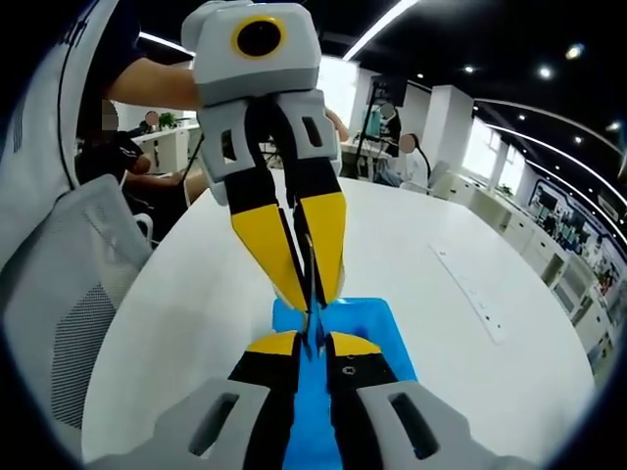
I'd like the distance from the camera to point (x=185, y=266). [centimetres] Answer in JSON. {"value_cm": 27.0}
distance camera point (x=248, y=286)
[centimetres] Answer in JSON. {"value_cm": 26.8}
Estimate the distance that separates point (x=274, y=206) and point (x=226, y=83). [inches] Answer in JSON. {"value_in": 3.3}
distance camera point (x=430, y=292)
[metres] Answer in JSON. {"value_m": 0.316}
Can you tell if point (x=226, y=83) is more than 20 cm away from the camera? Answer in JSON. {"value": false}
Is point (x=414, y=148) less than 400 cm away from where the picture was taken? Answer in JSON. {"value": true}
